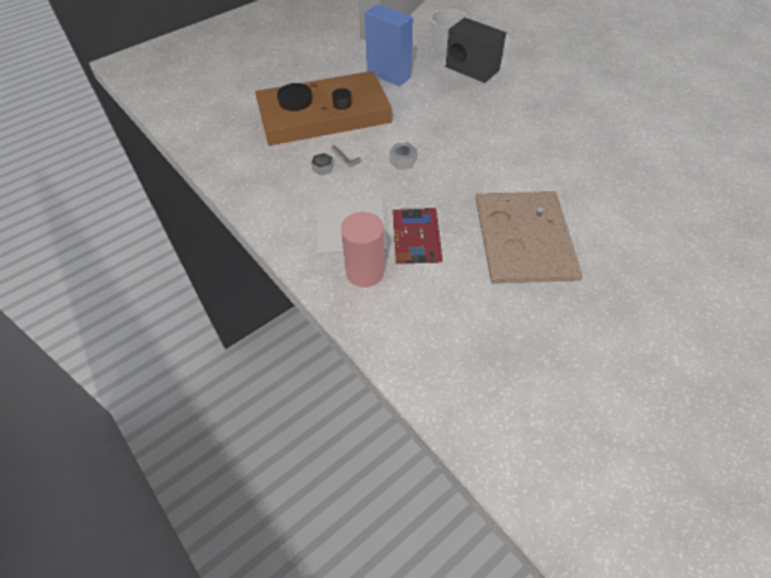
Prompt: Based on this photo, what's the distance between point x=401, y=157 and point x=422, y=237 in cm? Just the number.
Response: 12.5

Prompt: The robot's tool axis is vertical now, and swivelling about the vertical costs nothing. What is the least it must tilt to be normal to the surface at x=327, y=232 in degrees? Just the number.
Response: 0

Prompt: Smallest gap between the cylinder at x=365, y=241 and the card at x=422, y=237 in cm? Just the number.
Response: 1.5

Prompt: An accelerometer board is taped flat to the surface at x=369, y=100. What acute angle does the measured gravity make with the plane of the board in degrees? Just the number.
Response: 90

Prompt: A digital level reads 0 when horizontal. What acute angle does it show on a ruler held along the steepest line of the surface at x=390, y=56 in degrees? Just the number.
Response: 90

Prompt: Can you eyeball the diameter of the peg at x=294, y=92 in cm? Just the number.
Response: 4.8

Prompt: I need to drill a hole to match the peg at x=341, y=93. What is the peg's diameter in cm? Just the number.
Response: 2.7

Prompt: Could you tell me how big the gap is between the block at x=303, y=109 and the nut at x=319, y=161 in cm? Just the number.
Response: 5.1

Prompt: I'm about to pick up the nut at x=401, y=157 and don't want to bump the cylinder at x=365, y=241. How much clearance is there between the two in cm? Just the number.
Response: 15.1

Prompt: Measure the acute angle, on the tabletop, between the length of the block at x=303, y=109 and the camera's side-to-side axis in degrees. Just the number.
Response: 16

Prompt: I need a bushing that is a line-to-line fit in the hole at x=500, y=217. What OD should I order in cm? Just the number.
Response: 2.4

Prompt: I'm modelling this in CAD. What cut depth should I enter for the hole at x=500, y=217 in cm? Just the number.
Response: 0.5

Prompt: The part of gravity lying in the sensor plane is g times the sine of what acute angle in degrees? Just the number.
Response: 36

